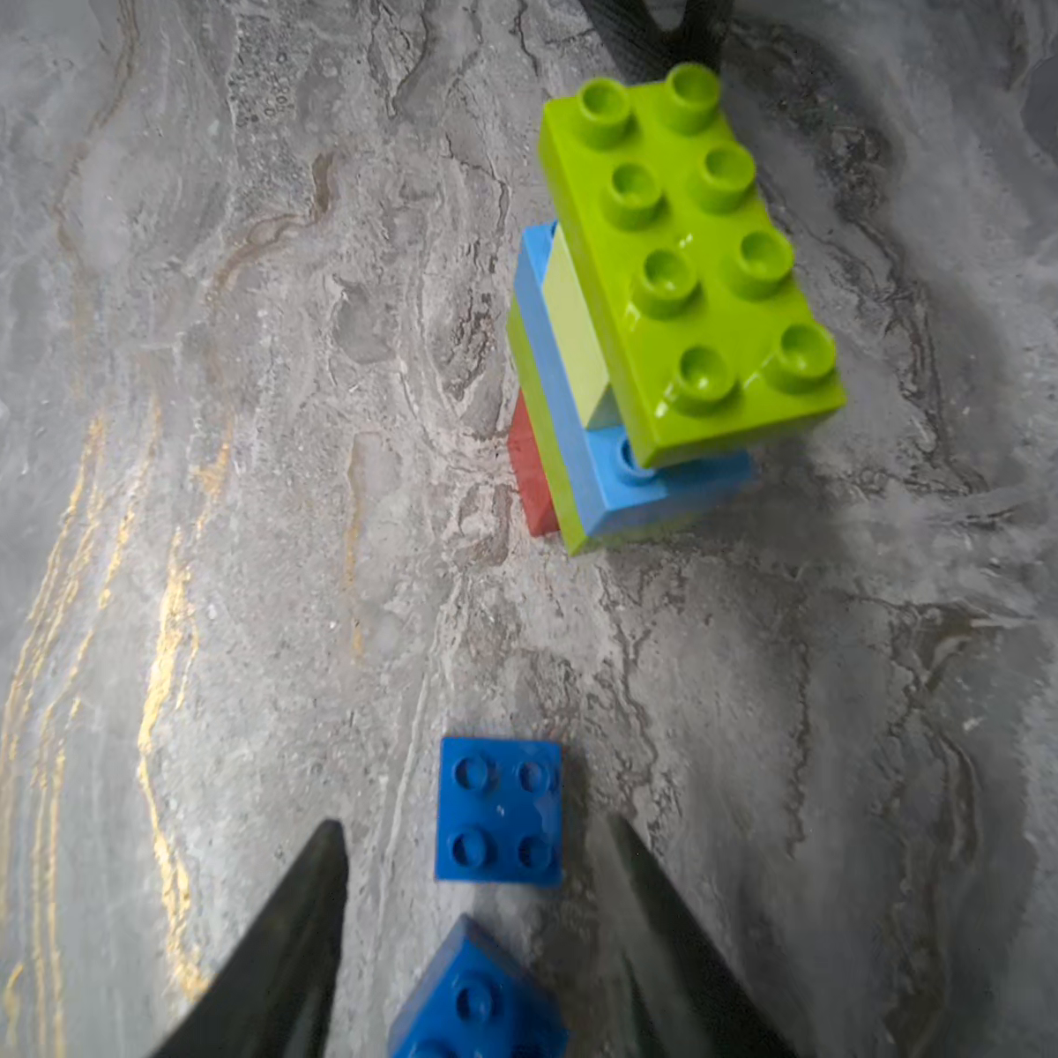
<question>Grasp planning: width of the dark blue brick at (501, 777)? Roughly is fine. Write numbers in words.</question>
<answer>thirty-two millimetres</answer>
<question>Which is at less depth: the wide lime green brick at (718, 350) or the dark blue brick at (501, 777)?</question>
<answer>the wide lime green brick</answer>
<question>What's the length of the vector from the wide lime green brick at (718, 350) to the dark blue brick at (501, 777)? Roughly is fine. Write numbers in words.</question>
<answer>one hundred thirteen millimetres</answer>
